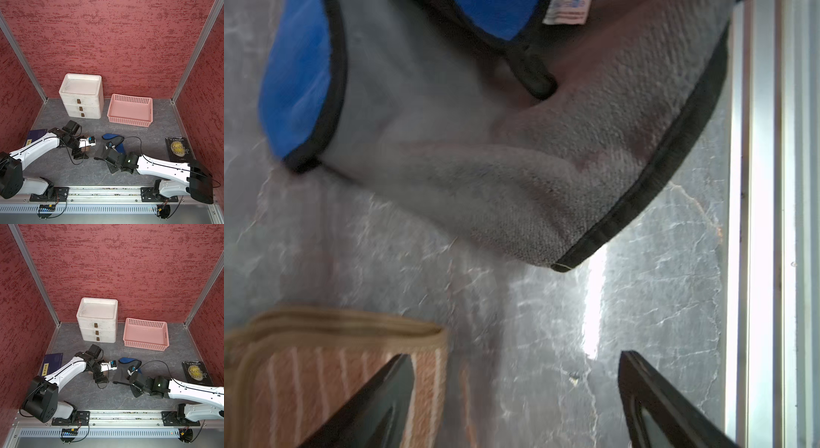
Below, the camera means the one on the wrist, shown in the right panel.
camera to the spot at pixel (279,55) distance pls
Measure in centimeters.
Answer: The spot at pixel (279,55) sits 15.9 cm from the camera.
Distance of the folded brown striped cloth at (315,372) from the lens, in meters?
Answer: The camera sees the folded brown striped cloth at (315,372) at a depth of 0.139 m.
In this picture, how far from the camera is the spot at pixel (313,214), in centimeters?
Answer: The spot at pixel (313,214) is at a depth of 16.5 cm.
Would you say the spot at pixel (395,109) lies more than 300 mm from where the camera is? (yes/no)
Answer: no
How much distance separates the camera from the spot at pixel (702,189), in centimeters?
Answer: The range from the camera to the spot at pixel (702,189) is 20.2 cm.
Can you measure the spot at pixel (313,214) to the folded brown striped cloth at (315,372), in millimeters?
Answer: The distance separating the spot at pixel (313,214) and the folded brown striped cloth at (315,372) is roughly 92 mm.
